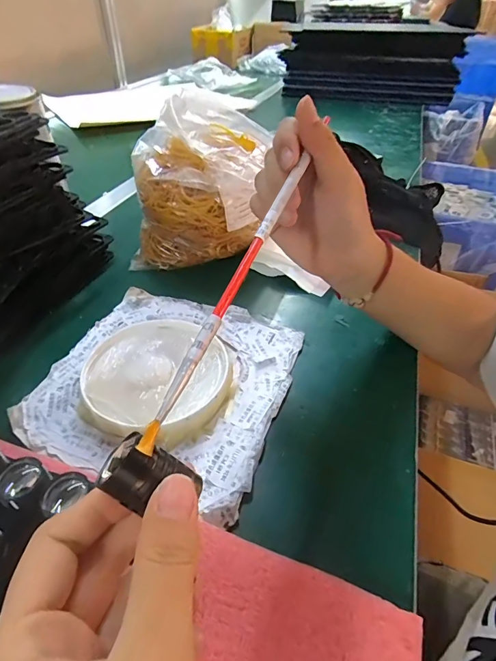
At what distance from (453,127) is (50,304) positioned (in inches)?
97.09

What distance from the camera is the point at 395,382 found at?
344 millimetres

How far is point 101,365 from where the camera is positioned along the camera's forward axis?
1.106 ft

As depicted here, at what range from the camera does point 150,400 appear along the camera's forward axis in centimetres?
30.9

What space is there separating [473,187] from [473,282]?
0.559 metres

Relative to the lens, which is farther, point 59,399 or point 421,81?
point 421,81

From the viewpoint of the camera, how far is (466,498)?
627mm

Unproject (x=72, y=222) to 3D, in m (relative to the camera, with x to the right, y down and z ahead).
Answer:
(-0.183, -0.113, 0.405)

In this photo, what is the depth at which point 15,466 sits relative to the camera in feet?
0.640

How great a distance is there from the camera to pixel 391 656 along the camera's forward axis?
195 millimetres

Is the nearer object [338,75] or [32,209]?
[32,209]

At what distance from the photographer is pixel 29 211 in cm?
36.4

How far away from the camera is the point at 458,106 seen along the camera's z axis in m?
2.262

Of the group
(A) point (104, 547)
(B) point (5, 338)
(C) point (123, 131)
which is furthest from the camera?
(C) point (123, 131)

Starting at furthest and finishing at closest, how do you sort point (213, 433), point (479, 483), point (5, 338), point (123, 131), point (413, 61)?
point (413, 61) > point (123, 131) > point (479, 483) > point (5, 338) > point (213, 433)

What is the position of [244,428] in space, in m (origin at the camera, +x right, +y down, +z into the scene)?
(-0.002, 0.076, 0.302)

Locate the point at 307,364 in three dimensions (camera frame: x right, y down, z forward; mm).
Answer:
(54, 31, 357)

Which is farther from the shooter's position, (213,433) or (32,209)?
(32,209)

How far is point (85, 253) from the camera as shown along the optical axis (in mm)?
450

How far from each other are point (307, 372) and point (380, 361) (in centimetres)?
7.1

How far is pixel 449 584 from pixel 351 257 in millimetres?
438

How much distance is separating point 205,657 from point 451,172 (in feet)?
5.837

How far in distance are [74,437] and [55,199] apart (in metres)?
0.240
